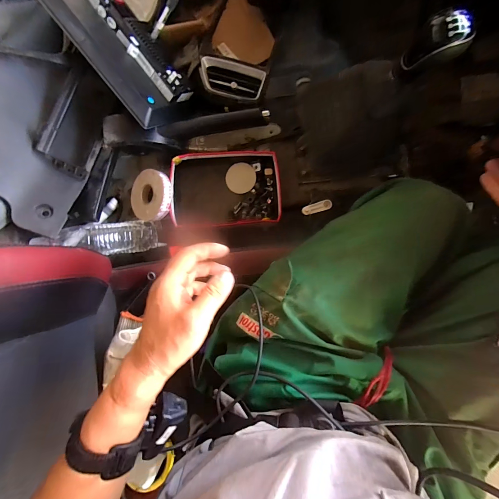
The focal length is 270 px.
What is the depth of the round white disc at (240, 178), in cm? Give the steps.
Edges: (240, 162), (240, 194)
Real size ≈ 6.7 cm
Size in the image = 194 - 162 = 32 px
Distance = focal length * real size / size in the image = 270 * 6.7 / 32 = 56.5 cm
